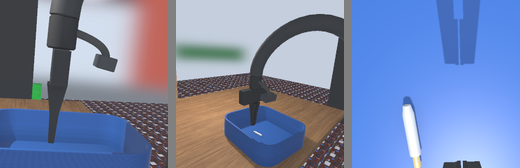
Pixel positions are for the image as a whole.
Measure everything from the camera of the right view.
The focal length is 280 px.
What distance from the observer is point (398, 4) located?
0.20m

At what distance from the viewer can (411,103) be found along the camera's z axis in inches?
8.40

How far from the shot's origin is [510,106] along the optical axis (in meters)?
0.21

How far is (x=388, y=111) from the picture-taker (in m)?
0.22

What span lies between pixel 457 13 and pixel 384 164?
0.430 feet

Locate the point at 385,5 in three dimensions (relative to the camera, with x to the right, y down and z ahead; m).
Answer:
(-0.035, -0.056, 0.198)

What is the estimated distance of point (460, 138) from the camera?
0.710ft

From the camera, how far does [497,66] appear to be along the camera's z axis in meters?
0.20

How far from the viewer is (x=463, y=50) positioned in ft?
0.66

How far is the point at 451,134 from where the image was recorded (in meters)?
0.22

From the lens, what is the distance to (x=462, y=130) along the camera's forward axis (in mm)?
215

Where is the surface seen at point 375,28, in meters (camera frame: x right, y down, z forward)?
(-0.043, -0.040, 0.202)

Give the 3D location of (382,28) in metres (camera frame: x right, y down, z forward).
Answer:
(-0.038, -0.040, 0.202)
